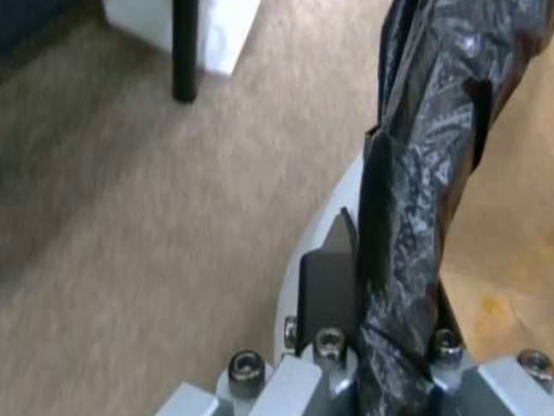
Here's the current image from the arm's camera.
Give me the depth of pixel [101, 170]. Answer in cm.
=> Approx. 42.4 centimeters.
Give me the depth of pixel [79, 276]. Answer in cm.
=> Approx. 38.6 centimeters.
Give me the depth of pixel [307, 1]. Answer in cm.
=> Approx. 56.9 centimeters.
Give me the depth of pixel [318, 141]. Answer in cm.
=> Approx. 49.7 centimeters.
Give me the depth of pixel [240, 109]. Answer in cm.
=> Approx. 48.7 centimeters.
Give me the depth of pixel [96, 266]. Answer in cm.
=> Approx. 39.2 centimeters.
